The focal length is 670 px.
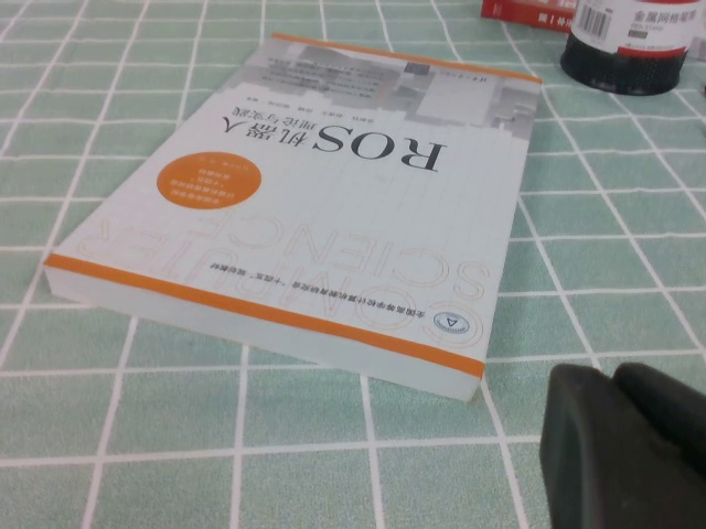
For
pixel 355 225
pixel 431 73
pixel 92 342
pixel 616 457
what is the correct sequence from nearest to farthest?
pixel 616 457
pixel 92 342
pixel 355 225
pixel 431 73

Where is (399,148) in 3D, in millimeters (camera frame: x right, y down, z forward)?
(30, -69, 371)

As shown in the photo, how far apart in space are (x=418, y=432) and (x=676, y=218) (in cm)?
20.4

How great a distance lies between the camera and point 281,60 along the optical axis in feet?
1.471

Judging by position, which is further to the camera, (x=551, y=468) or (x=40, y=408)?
(x=40, y=408)

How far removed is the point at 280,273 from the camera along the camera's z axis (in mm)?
289

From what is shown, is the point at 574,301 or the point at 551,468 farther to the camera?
the point at 574,301

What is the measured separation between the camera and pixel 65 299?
0.299 meters

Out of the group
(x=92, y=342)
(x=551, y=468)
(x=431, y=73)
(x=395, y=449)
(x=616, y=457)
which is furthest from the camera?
(x=431, y=73)

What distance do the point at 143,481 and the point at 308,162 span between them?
0.613 feet

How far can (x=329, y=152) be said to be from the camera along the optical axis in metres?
0.364

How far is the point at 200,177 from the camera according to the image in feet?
1.121

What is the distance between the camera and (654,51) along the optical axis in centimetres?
44.4

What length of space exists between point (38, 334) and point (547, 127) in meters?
0.320

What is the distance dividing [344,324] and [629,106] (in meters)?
0.298

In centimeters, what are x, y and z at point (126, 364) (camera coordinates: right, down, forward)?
(-8.9, 3.7, 27.2)

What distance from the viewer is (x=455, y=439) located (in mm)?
250

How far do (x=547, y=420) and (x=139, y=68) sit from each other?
1.426 ft

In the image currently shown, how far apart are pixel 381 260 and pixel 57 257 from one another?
0.141 m

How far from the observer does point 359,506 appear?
228 millimetres

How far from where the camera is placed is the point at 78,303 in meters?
0.296

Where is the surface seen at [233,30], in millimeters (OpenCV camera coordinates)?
(-88, -191, 530)

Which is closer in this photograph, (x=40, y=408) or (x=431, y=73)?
(x=40, y=408)
